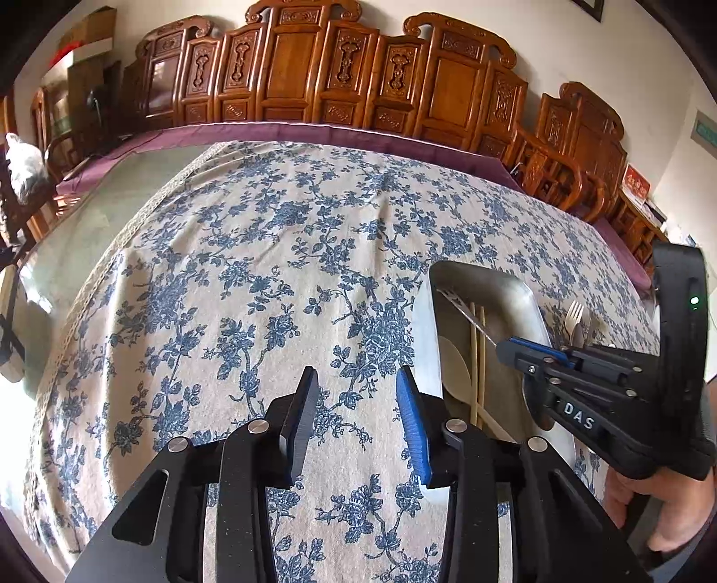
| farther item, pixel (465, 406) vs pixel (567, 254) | Pixel (567, 254) |
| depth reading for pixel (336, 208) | 0.370 metres |
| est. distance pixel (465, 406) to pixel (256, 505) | 0.208 metres |
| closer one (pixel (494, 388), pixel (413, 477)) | Pixel (413, 477) |
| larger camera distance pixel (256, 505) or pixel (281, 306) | Pixel (281, 306) |
